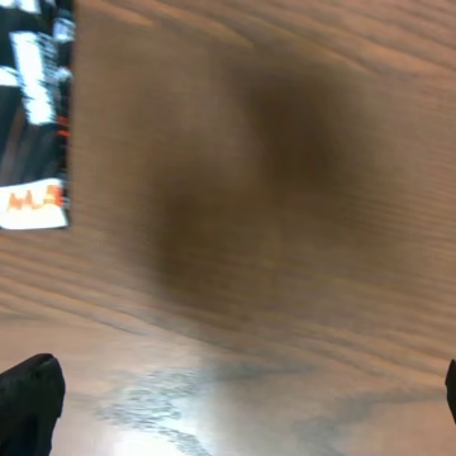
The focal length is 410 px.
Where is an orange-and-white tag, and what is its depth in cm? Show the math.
Location: (27, 203)
Endpoints: (25, 184), (31, 228)
Span in pixels = sqrt((31 - 25)**2 + (228 - 184)**2) = 44 px
Actual span ~ 2.3 cm
Depth = focal length * actual span / span in pixels = 410 * 2.3 / 44 = 21.4 cm
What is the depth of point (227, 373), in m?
0.221
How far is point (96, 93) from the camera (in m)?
0.240
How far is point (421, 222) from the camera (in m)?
0.244
